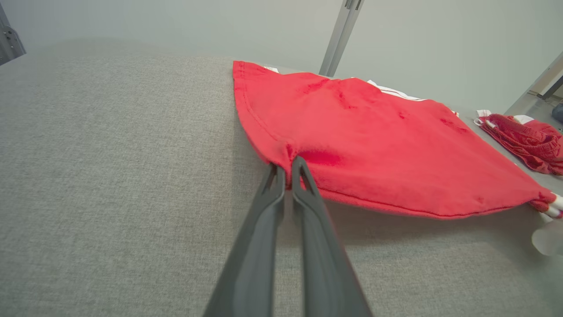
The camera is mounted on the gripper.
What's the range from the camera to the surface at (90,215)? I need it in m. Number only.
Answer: 0.144
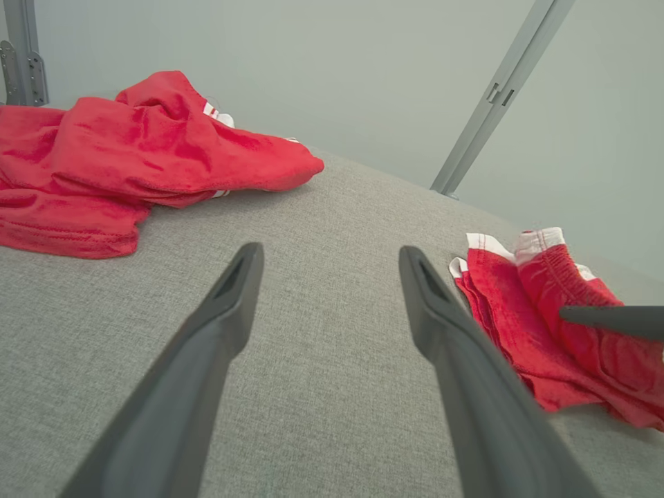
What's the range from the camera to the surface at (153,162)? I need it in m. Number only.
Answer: 0.237
